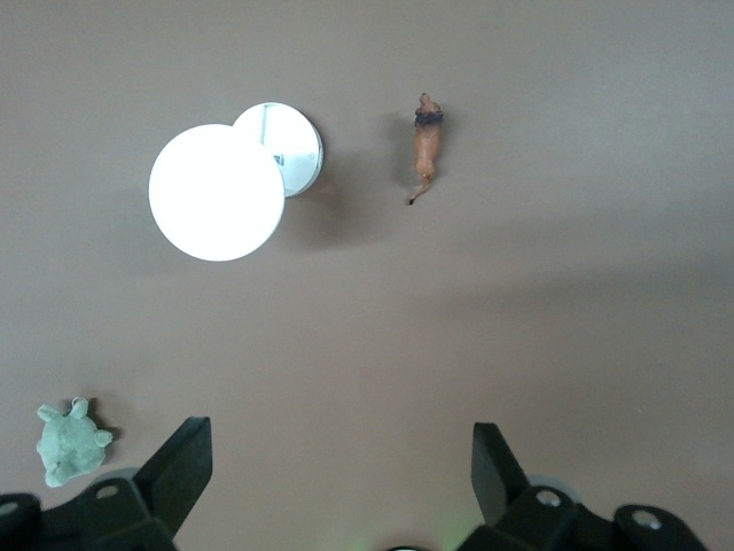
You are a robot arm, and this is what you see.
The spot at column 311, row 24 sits 56.2 cm from the camera.
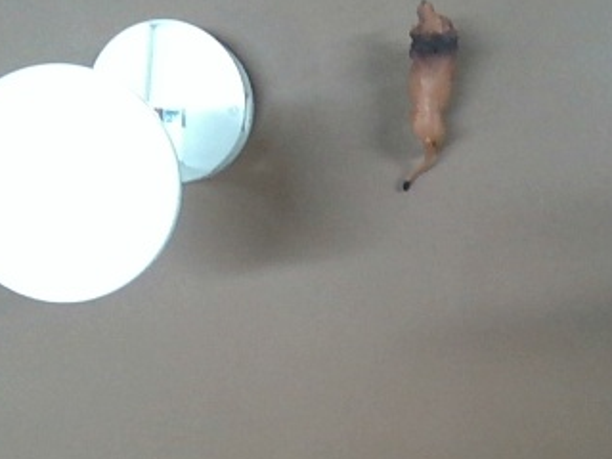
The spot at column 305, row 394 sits 60.4 cm from the camera.
